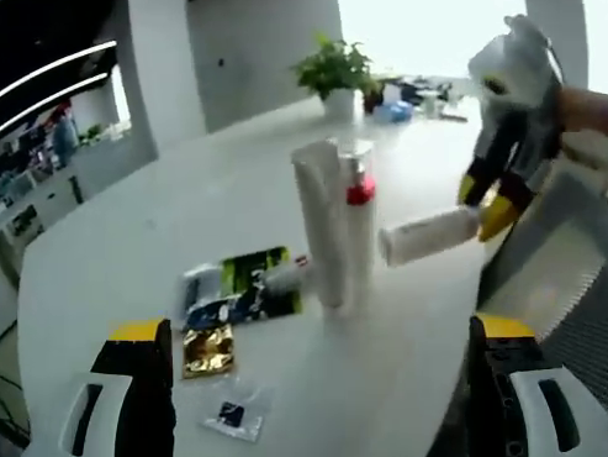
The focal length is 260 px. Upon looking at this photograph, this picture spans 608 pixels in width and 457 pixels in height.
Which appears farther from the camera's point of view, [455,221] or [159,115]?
[159,115]

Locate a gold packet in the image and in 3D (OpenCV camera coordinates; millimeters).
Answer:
[207,350], at (-104, 133, 250)

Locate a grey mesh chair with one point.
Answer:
(595, 300)

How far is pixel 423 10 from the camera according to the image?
142.6cm

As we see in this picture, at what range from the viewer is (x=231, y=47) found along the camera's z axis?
7.780 feet

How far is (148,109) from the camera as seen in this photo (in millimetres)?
2051

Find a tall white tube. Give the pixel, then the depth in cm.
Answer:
[320,220], 18.4 cm

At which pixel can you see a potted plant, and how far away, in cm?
(337,66), 90.1 cm

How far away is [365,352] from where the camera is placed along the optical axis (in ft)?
0.749

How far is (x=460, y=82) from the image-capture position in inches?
50.39

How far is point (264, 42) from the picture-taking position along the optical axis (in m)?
2.230

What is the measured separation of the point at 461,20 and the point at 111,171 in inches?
104.82

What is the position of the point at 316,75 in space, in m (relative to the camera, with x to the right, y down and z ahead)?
(0.048, -0.621, 0.943)

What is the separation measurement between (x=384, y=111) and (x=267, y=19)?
2.182 m

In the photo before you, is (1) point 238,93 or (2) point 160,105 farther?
(1) point 238,93

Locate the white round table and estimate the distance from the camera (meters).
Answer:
[200, 201], 0.550 meters

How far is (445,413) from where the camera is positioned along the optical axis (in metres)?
0.158

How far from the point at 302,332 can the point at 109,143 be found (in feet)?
4.362

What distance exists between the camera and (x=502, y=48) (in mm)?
118

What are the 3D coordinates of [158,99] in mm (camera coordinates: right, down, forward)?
(-1478, -1258, 2097)

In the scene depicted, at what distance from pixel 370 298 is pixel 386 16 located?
7.833 ft

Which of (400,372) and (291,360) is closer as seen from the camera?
(400,372)

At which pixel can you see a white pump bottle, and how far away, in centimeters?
(358, 225), 22.9 centimeters
